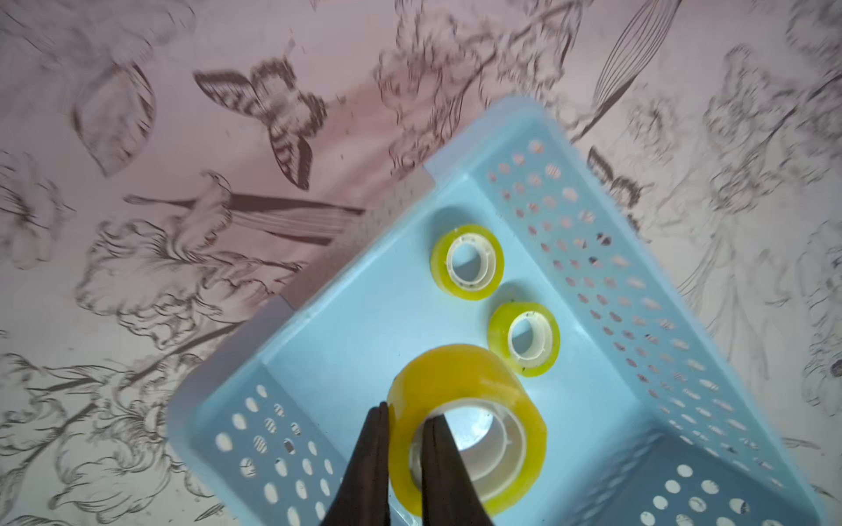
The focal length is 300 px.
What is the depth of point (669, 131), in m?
0.25
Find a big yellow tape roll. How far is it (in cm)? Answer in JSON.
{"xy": [457, 377], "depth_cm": 8.7}
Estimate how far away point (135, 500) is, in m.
0.18
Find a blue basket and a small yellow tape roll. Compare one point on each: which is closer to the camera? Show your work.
Blue basket: pixel (665, 450), depth ≈ 23.6 cm
Small yellow tape roll: pixel (475, 236), depth ≈ 20.4 cm
Compare the depths: 20.4 < 23.6
Closer: small yellow tape roll
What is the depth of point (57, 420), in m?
0.18
